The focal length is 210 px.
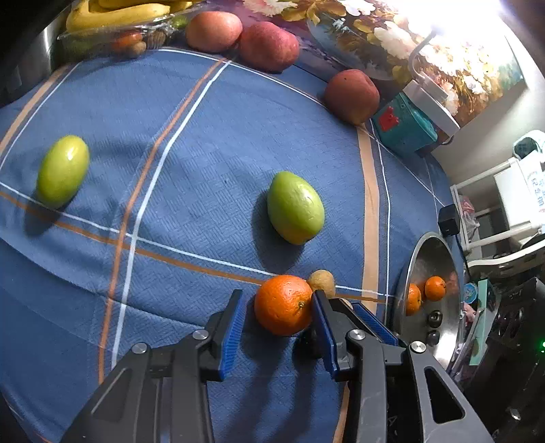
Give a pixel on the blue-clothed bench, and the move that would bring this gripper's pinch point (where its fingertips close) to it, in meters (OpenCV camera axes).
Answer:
(191, 143), offset (-0.066, -0.110, 0.012)

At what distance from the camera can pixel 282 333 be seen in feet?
0.39

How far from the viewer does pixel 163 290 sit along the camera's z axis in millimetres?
114

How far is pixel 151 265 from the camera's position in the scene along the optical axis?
4.51 inches

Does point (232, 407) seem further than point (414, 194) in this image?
No

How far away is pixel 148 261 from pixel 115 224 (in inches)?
1.38

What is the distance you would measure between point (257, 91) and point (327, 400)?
0.32 metres

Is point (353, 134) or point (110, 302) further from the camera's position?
point (353, 134)

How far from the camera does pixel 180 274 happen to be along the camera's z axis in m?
0.12

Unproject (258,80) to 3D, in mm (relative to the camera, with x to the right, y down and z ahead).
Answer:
(-21, -185, 190)

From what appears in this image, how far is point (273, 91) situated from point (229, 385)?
0.28 meters

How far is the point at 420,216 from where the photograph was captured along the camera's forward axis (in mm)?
278

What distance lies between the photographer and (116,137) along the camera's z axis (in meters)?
0.12

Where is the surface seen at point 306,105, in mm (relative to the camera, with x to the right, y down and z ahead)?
(37, -161, 212)

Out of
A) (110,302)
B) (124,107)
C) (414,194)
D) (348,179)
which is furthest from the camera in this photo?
(414,194)

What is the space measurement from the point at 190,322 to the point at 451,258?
14.56 inches

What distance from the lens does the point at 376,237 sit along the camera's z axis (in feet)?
0.68

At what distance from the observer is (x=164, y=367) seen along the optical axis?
6.1cm
